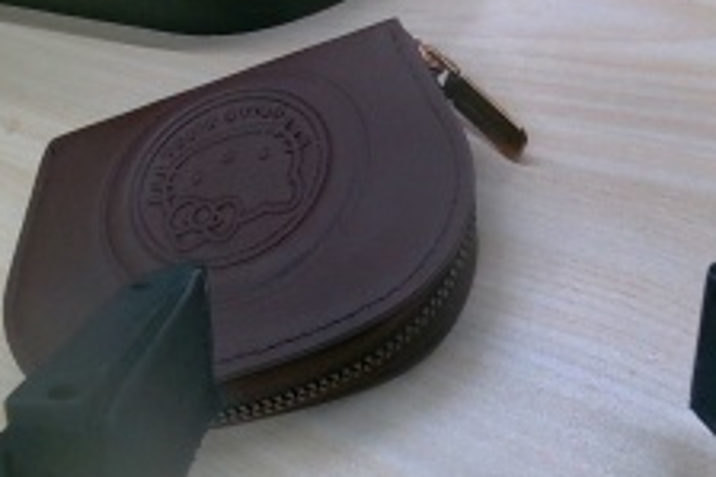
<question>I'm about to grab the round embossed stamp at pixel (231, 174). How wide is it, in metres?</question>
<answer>0.047</answer>
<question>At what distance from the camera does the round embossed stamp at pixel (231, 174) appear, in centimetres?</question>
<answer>15.7</answer>
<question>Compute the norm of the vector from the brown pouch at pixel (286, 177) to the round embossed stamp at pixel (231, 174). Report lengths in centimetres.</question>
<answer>1.4</answer>
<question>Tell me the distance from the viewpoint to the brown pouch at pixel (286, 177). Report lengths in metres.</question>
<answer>0.152</answer>
